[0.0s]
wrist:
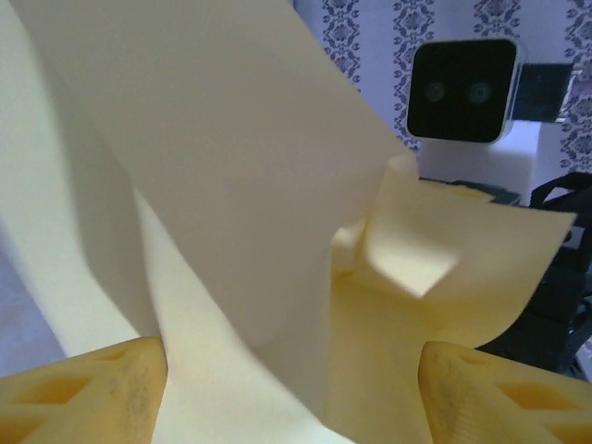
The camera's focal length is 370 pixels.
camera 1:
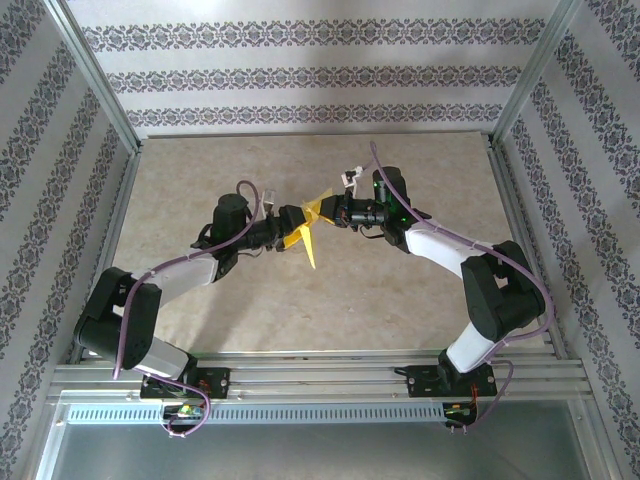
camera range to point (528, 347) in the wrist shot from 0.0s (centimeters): 13.9
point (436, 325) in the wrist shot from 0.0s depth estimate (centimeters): 10.3
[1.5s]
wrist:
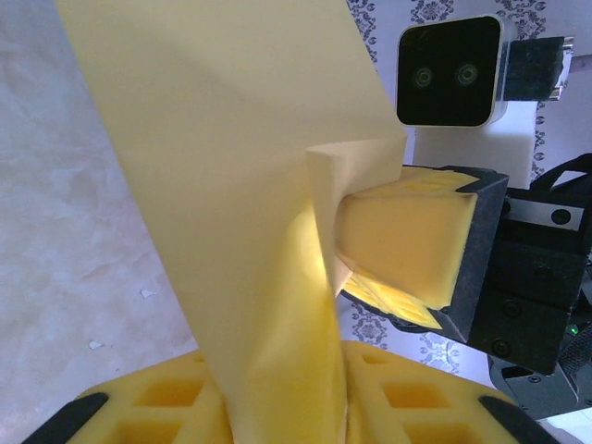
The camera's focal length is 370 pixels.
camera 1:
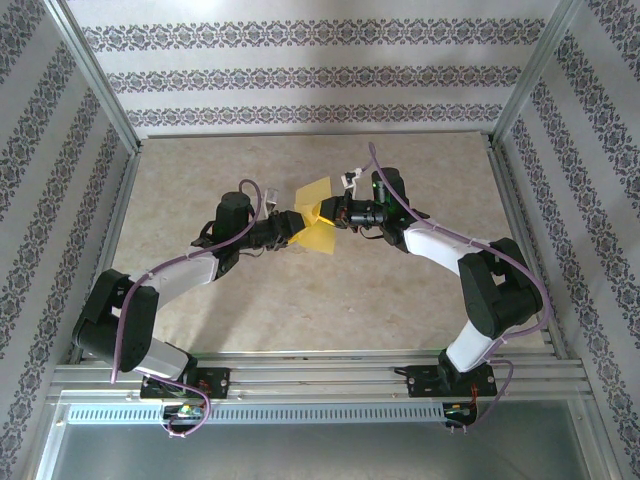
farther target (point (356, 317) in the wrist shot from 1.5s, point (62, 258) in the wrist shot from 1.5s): point (356, 317) in the wrist shot from 1.5s
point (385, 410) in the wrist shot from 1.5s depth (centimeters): 5.9
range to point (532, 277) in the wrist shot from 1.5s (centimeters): 13.2
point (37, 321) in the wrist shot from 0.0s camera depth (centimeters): 20.3
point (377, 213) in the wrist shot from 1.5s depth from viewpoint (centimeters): 9.7
